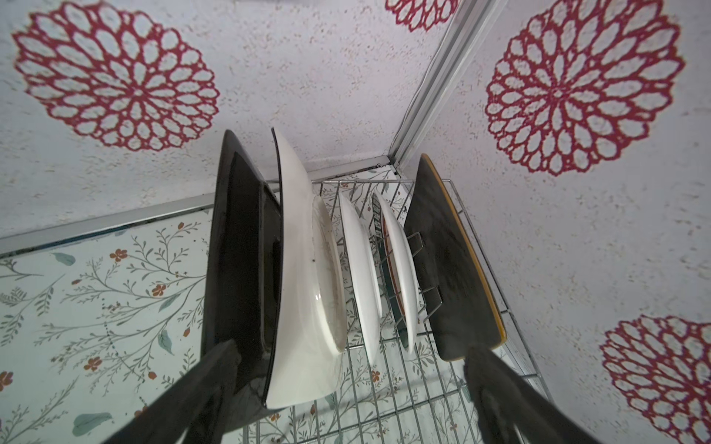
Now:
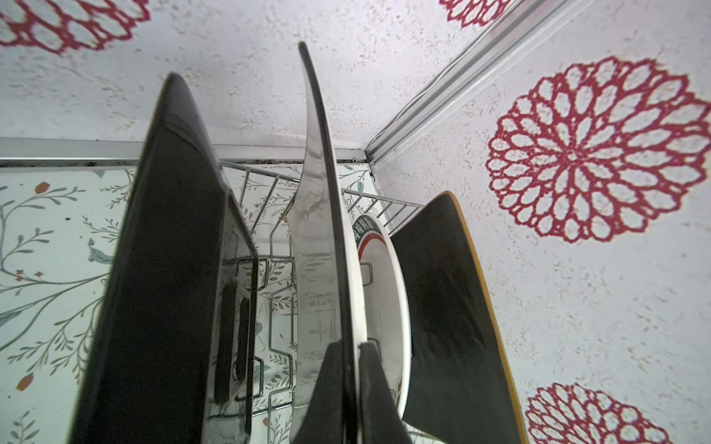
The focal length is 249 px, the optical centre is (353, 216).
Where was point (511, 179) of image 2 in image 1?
[513, 134]
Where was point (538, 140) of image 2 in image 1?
[524, 91]
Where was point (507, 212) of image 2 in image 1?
[519, 165]
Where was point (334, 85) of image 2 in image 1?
[341, 111]
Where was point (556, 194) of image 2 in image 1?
[555, 132]
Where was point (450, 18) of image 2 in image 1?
[412, 29]
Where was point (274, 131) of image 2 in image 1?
[308, 159]
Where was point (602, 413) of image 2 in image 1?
[681, 341]
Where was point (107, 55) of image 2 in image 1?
[201, 140]
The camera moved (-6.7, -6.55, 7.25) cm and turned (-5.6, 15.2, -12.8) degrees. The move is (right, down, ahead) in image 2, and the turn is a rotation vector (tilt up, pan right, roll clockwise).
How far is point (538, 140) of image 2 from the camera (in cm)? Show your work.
Same point in image 1: (524, 91)
Lens distortion: small, but non-square pixels can throw off triangulation
Depth by eye ≈ 34.5 cm
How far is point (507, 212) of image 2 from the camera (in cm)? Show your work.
Same point in image 1: (519, 165)
Lens distortion: small
Corrected for the turn = (519, 165) rotated by (5.6, -15.2, 12.8) degrees = (447, 175)
Parallax in x = 447 - 507 = -60 px
Pixels from centre = 447 - 353 = 94 px
Depth = (focal length * move right - pixels from centre * move ahead) / parallax = (249 * (-6.7) - 94 * 7.25) / (-60) = (-1668.3 - 681.5) / (-60) = -2349.8 / (-60) = 39.2 cm
